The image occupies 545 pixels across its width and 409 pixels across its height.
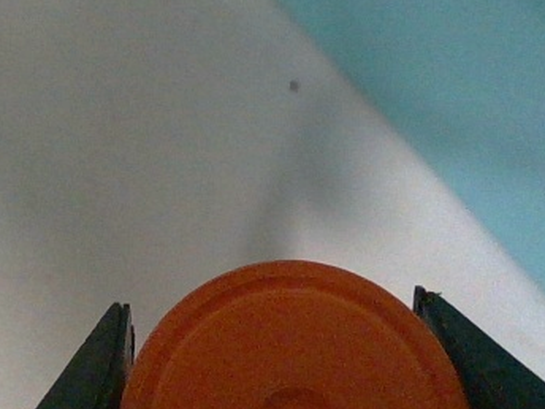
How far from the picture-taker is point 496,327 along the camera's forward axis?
0.20m

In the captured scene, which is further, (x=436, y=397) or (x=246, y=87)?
(x=246, y=87)

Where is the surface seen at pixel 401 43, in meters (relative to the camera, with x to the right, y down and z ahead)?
(0.037, -0.047, 0.185)

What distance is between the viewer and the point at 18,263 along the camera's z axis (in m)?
0.19

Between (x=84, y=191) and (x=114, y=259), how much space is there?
0.03m

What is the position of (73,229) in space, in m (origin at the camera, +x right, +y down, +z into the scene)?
(-0.063, 0.008, 0.194)

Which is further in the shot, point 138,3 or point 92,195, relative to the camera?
point 138,3

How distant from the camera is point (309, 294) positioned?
8.5 centimetres

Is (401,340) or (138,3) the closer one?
(401,340)

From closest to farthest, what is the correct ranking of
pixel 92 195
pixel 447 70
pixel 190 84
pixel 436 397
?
pixel 436 397
pixel 447 70
pixel 92 195
pixel 190 84

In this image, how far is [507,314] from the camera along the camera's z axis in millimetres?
206

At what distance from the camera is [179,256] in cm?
19.7

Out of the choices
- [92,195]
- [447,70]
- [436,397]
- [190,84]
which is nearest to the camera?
[436,397]

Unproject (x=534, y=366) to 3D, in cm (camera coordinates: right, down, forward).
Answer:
(7.8, 4.8, 20.1)

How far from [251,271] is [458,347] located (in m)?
0.03

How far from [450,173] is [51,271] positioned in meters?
0.13

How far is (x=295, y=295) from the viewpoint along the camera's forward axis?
84 millimetres

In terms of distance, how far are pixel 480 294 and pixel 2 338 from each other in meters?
0.15

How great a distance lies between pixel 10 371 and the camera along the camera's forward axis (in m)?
0.18

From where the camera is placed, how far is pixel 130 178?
0.20 m

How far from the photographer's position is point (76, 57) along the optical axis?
0.712ft

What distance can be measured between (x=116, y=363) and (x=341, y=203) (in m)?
0.14
